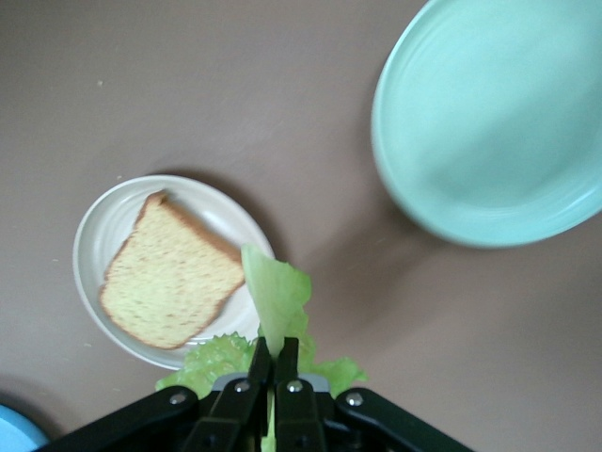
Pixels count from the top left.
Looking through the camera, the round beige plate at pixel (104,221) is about 33.7 cm away.
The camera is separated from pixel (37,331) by 41.4 cm.
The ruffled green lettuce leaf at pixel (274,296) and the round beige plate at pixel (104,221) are 25.2 cm apart.
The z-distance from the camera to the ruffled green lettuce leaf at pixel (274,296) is 15.7 cm.
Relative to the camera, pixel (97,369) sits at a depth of 41.8 cm.
